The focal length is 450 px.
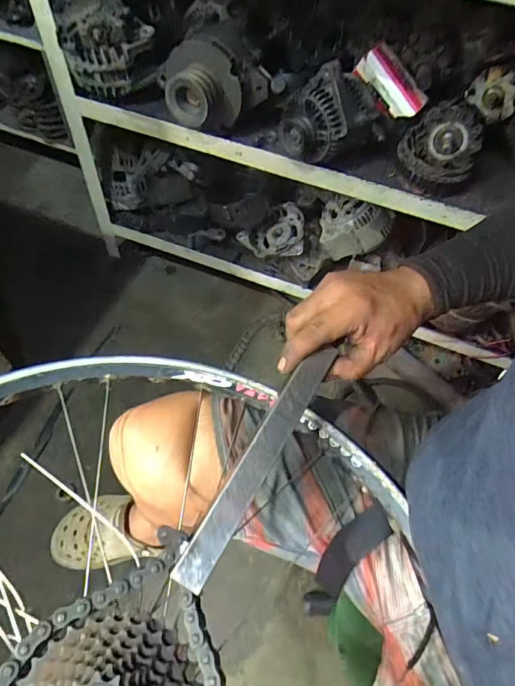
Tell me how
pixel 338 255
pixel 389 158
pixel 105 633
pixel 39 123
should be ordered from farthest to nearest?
pixel 39 123 > pixel 338 255 > pixel 389 158 > pixel 105 633

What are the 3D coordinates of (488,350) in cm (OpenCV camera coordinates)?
(50.4, 1.6, 98.5)

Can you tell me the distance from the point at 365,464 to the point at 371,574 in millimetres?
131

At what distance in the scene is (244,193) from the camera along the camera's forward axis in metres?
1.066

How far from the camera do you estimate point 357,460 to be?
43.1 centimetres

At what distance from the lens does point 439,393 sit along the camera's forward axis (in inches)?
41.26

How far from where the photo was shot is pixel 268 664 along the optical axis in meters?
0.784

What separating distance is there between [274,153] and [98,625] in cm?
74.2

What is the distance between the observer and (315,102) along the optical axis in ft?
2.338

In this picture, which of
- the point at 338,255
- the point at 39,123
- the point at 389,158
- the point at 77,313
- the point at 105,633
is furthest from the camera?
the point at 39,123

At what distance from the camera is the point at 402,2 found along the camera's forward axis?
0.839m

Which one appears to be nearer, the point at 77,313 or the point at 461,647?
the point at 461,647

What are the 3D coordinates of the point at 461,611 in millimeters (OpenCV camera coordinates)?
(145, 191, 320)

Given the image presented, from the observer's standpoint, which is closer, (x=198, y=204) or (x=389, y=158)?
(x=389, y=158)

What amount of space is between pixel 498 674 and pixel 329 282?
30.7cm

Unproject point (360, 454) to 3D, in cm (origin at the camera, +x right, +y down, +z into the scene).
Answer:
(9.9, 10.7, 43.2)

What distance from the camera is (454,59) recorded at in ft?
2.582

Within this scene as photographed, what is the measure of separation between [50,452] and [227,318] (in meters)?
0.534

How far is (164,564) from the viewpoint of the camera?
32.5cm

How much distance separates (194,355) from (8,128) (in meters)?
0.919

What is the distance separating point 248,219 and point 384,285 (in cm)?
68.4

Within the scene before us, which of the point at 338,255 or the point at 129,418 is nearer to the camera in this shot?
the point at 129,418

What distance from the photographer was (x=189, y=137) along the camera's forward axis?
0.841m
